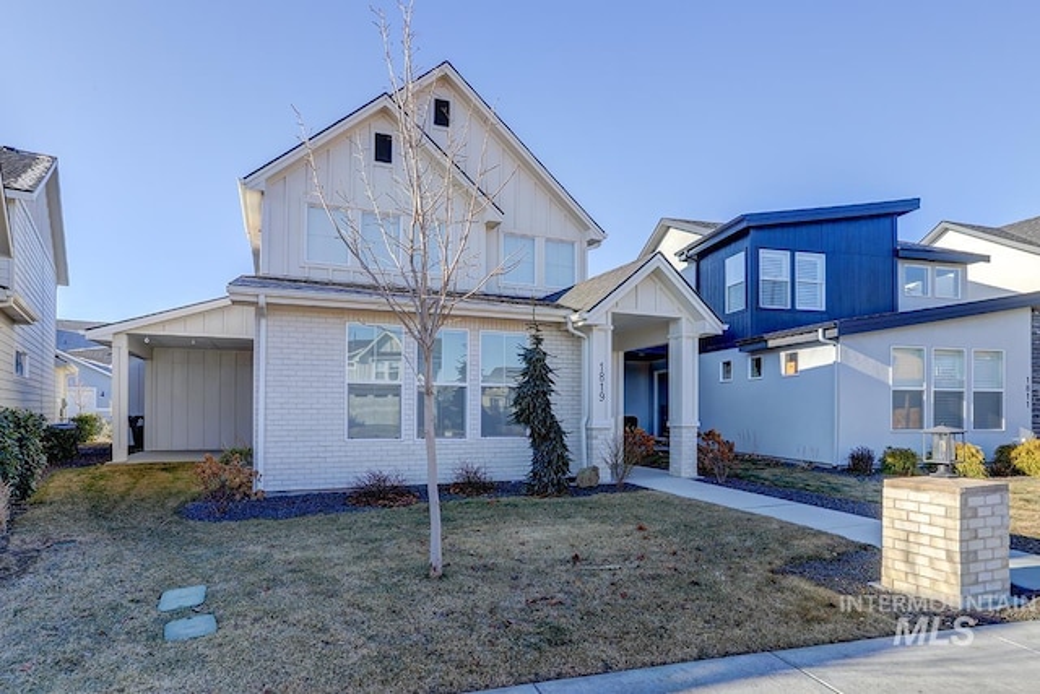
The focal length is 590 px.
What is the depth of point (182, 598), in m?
4.674
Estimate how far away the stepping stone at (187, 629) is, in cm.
409.0
